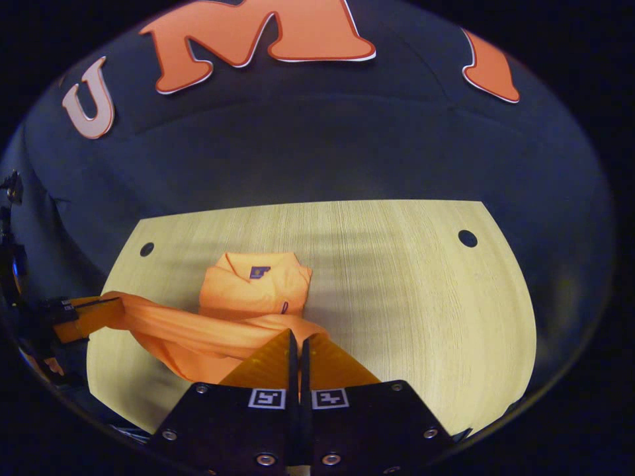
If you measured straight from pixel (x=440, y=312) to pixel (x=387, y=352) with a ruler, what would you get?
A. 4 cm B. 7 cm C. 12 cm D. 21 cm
C
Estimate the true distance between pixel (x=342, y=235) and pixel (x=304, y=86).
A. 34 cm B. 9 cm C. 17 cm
A
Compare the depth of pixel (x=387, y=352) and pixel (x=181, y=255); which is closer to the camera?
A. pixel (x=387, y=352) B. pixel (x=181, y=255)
A
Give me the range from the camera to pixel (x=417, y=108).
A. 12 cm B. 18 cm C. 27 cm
C
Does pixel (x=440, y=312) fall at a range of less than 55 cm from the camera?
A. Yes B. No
A
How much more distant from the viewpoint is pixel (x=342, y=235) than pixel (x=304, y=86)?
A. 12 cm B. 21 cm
B
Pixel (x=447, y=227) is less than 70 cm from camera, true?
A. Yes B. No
A
